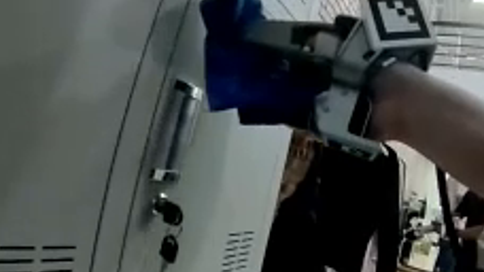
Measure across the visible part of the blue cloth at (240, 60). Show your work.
True size ≈ 14.2 cm
Opposite edges: (202, 5), (284, 124)
Size in pixels = √((284 − 202)² + (124 − 5)²) = 145 px
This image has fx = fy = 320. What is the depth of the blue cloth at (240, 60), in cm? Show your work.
Depth = focal length × true size ÷ size in pixels = 320 × 14.2 ÷ 145 = 31.3 cm
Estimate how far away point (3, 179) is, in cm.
18.3
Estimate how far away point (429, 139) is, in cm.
26.7
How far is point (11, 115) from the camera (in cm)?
18.5
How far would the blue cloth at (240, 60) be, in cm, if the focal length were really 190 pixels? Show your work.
Depth = focal length × true size ÷ size in pixels = 190 × 14.2 ÷ 145 = 18.6 cm
